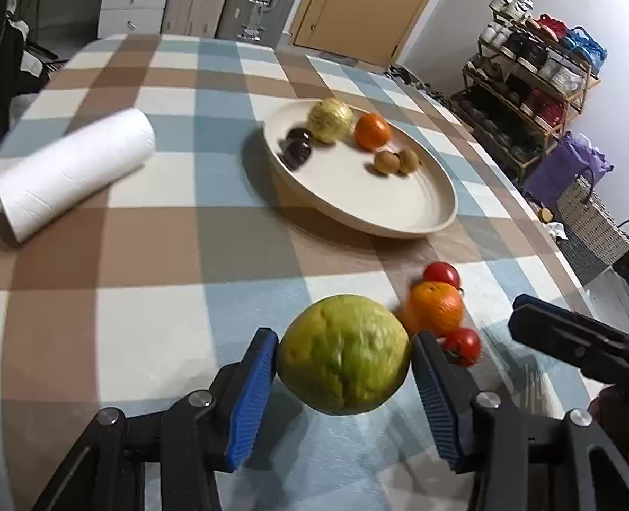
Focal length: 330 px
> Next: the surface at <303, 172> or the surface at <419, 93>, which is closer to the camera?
surface at <303, 172>
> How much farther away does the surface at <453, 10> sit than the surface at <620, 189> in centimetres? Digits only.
107.4
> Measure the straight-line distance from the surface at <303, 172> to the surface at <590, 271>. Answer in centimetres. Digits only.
154.5
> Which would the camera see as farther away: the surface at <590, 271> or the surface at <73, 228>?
surface at <590, 271>
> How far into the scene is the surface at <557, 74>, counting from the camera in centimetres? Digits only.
131.3
